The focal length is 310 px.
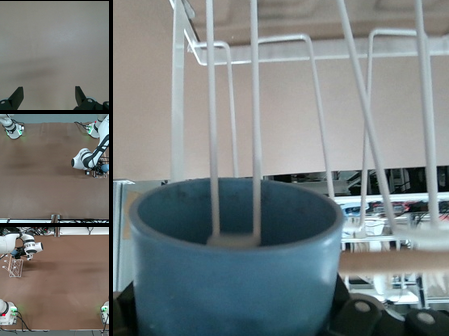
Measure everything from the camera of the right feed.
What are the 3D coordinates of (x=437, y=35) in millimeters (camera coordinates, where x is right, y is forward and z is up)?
(130, 265, 110)

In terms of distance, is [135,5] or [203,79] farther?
[203,79]

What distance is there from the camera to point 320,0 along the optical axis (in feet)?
0.704

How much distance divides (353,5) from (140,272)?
217mm

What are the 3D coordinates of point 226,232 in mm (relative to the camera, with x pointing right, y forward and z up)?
(-25, 143, -29)

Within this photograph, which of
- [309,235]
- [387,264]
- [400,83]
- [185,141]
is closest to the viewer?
[309,235]

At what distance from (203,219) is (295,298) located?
63 millimetres

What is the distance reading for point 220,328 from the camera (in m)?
0.087

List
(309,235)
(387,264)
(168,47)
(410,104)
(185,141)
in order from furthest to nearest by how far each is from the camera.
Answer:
(185,141)
(410,104)
(168,47)
(387,264)
(309,235)

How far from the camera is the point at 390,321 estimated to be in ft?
0.367

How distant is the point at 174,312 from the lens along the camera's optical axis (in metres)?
0.088

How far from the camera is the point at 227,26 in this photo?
0.767 ft

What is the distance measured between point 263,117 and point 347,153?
0.929 ft

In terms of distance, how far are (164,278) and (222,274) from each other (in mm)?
18

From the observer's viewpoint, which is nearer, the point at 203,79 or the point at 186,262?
the point at 186,262

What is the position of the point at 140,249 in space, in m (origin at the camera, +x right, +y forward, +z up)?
(-0.042, 0.091, -0.024)

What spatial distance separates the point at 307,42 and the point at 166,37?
11.5 cm

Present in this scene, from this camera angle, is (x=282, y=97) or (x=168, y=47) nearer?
(x=168, y=47)

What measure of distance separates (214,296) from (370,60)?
0.254 meters

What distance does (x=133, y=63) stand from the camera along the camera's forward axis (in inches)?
10.81

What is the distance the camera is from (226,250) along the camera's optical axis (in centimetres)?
8.4

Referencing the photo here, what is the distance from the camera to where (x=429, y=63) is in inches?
12.17

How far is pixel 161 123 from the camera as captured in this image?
42.6 cm
